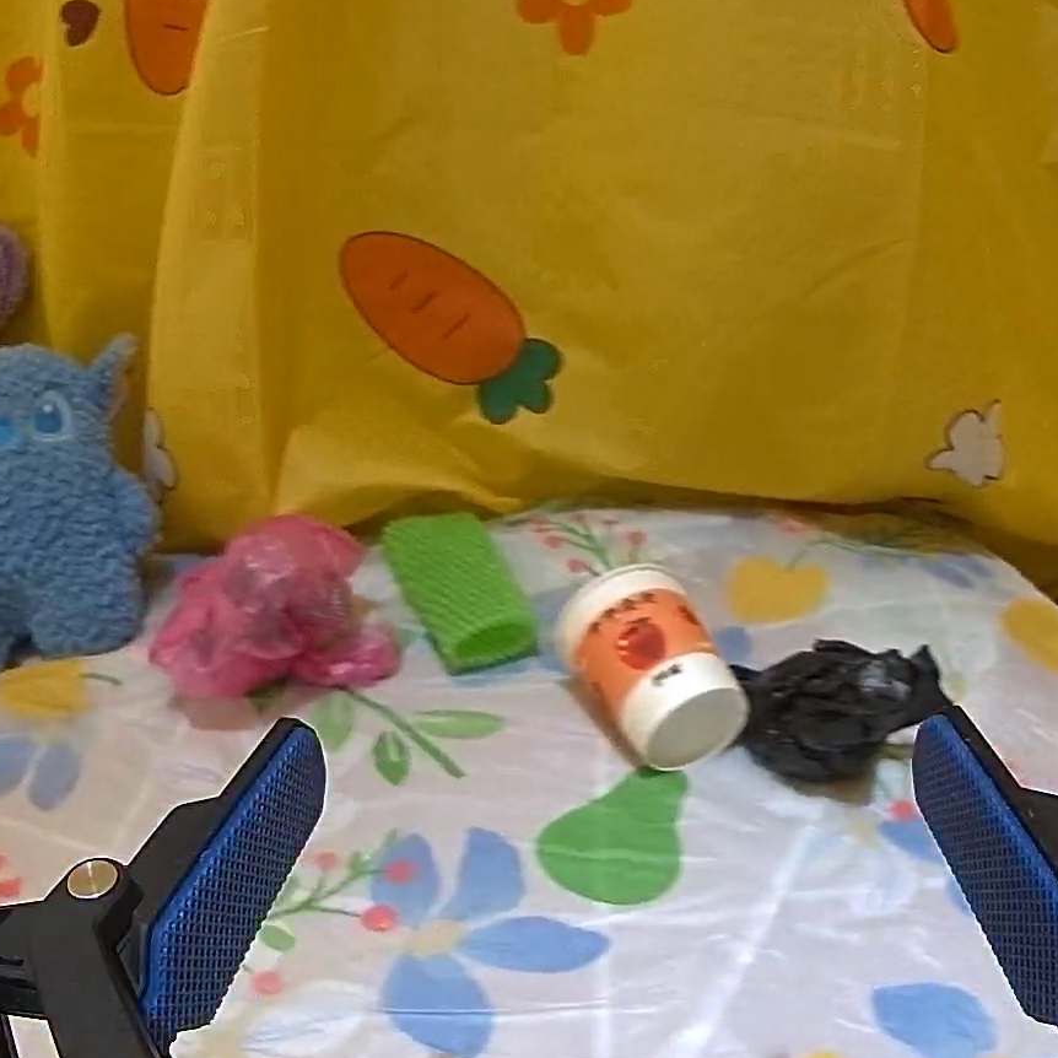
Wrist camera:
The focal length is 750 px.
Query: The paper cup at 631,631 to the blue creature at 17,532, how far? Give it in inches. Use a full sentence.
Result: Taking depth into account, the paper cup at 631,631 and the blue creature at 17,532 are 13.8 in apart.
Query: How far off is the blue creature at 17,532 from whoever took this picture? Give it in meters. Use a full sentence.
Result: The blue creature at 17,532 is at a depth of 0.325 m.
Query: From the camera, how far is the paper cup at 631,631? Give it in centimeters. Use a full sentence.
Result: Seen from the camera, the paper cup at 631,631 lies at a depth of 33.8 cm.
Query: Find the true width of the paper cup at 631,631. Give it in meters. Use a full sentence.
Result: Measured across, the paper cup at 631,631 comes to 0.060 m.
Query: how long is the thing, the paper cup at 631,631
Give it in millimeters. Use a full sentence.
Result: Judging from the image, the paper cup at 631,631 is about 99 mm long.
